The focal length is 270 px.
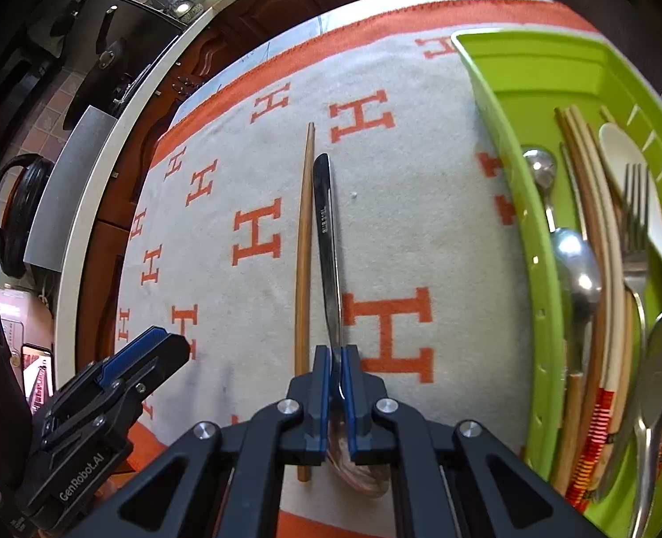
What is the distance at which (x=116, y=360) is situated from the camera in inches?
4.82

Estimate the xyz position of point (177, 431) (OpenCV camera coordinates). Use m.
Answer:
(-0.140, 0.145, 0.183)

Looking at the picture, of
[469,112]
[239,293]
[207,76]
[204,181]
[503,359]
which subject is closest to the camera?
[503,359]

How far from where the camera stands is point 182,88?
1.632ft

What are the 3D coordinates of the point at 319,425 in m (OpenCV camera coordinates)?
(-0.004, 0.046, 0.071)

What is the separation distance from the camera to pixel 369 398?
0.084 m

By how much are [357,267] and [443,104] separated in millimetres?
121

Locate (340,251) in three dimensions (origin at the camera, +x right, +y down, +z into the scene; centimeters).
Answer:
(0.5, -1.0, 14.9)

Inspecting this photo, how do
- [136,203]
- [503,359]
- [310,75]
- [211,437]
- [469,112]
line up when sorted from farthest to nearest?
[136,203] > [310,75] > [469,112] > [503,359] > [211,437]

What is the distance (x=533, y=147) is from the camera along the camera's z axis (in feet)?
0.337

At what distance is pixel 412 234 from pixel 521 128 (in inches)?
3.77

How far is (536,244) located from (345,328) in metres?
0.098

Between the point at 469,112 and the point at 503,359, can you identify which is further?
the point at 469,112

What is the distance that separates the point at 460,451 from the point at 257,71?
402 millimetres

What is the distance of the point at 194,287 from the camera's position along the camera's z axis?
208 mm

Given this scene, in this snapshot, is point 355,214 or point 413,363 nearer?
point 413,363

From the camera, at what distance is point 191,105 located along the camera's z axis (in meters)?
0.377

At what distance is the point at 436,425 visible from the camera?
0.226 feet

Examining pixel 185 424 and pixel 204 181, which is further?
pixel 204 181

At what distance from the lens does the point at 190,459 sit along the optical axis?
0.163ft

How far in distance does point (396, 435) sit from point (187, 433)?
0.199 feet

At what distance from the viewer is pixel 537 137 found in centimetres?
10.5

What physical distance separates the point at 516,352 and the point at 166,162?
45.2 cm
